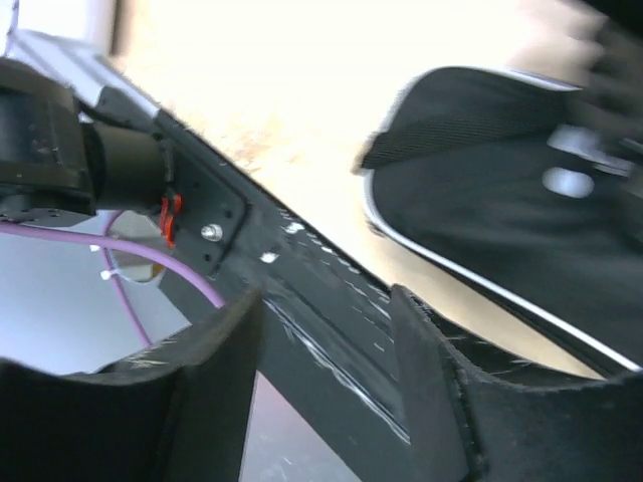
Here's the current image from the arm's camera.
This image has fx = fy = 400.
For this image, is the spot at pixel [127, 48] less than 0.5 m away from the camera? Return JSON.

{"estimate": true}

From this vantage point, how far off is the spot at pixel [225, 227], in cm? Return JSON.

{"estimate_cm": 29.4}

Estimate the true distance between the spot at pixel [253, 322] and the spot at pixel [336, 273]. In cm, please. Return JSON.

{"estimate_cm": 13.1}

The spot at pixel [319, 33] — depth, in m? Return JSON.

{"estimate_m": 0.255}

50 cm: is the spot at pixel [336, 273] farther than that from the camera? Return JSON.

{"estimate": false}

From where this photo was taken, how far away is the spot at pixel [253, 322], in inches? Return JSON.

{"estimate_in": 5.2}

